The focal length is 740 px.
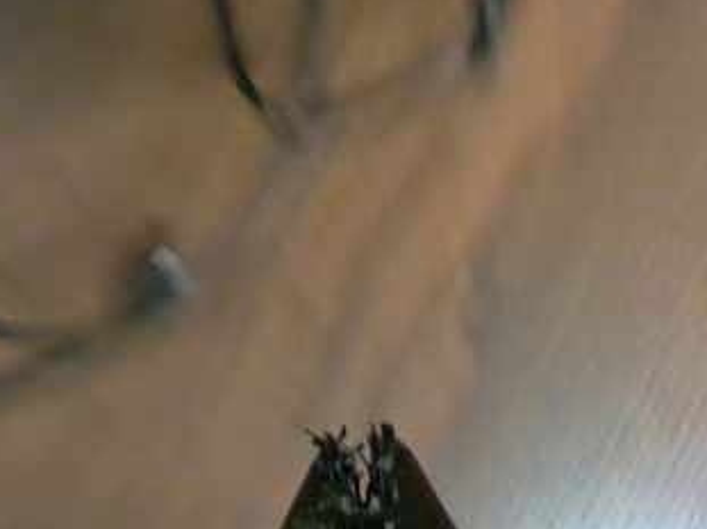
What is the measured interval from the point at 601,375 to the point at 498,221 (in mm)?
60

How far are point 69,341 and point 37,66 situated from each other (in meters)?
0.09

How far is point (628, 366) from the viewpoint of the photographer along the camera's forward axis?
242 millimetres

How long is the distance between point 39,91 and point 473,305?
16.0 cm

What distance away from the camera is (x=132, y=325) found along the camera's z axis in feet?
0.79

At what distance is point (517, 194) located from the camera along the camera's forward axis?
0.792ft

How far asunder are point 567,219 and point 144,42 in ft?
0.49

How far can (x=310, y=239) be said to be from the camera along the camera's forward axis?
24.1cm

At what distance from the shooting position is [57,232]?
241 mm

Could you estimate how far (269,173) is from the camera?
24.1cm

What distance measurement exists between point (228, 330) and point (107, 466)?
0.06 meters

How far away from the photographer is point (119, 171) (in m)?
0.24

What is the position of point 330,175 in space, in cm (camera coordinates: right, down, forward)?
(-0.8, -2.9, 24.1)

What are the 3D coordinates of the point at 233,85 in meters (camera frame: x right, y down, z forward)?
(-0.040, -0.059, 0.241)

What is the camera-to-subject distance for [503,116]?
0.792 feet

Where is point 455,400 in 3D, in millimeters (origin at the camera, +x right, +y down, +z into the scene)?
(33, 44, 241)

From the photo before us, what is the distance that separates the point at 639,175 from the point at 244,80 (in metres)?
0.13

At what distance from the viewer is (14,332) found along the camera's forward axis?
241 mm
